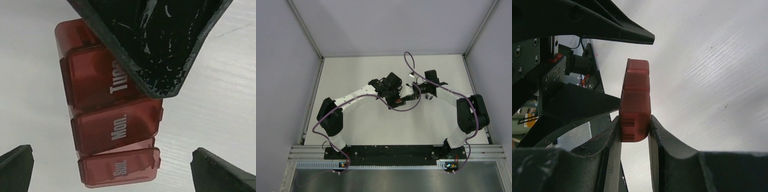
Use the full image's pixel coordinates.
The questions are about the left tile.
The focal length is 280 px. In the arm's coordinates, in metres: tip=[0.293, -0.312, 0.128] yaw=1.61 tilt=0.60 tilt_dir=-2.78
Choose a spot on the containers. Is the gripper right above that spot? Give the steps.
Containers: pixel (115, 126)
Spot straight below the gripper: (110, 155)
Gap right in the image: about 0.009 m
Gap up in the image: about 0.026 m
Image right, in the arm's axes = (cos(yaw), sin(yaw)) = (cos(1.61), sin(1.61)) = (-0.039, 0.999)
Image up, in the arm's axes = (-sin(yaw), cos(yaw)) = (-0.999, -0.039)
Move = gap right * image right + gap up * image up = 0.009 * (-0.039, 0.999) + 0.026 * (-0.999, -0.039) = (-0.026, 0.008) m
Goal = tip + move = (0.293, -0.312) + (-0.026, 0.008) = (0.267, -0.304) m
Length of the move = sqrt((-0.026)^2 + 0.008^2) = 0.027 m
Lined up (within 0.02 m)? 0.027 >= 0.02, so no
